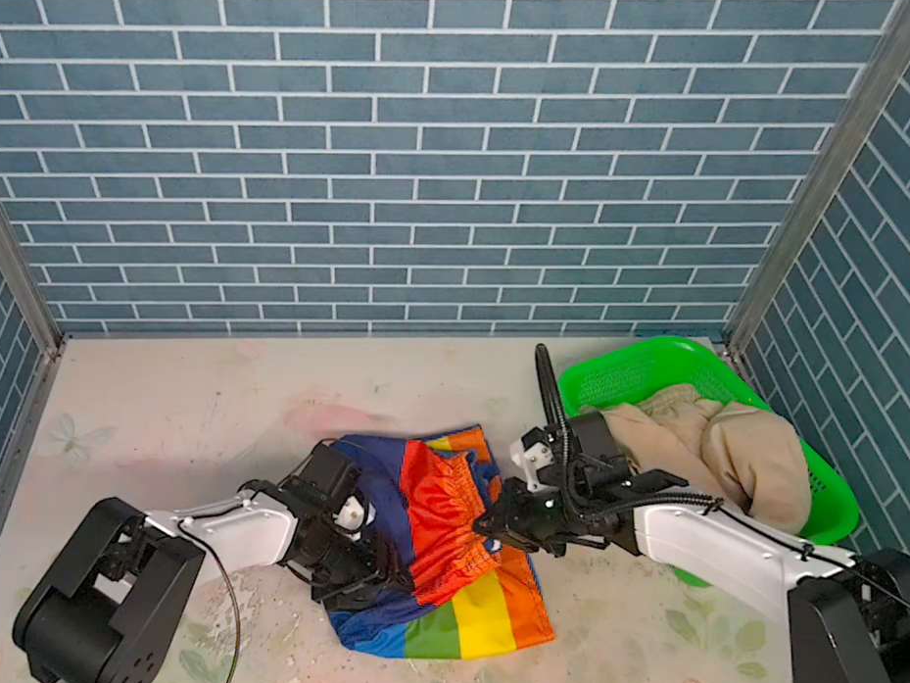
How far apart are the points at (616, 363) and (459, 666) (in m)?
0.528
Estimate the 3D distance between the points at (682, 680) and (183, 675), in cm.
60.5
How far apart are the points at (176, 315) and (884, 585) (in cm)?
105.2
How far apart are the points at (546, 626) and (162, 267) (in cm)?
80.0
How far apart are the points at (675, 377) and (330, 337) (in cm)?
57.2
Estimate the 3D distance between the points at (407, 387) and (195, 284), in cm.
39.3
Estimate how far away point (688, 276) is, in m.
1.200
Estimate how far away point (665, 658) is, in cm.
89.0
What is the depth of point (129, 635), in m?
0.489
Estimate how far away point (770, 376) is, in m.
1.196
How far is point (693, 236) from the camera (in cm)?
112.9
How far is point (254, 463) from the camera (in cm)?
108.8
